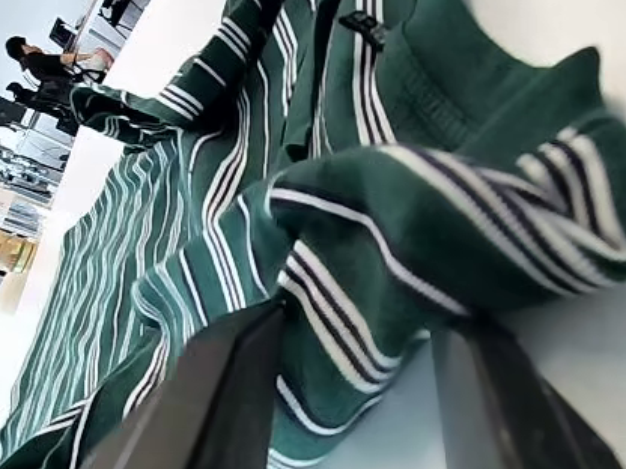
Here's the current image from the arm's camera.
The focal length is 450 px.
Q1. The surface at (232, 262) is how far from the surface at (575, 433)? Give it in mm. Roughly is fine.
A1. 98

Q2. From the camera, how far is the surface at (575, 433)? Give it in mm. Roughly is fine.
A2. 57

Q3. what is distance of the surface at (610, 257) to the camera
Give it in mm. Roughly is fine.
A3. 66

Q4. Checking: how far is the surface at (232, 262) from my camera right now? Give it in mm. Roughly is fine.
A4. 134

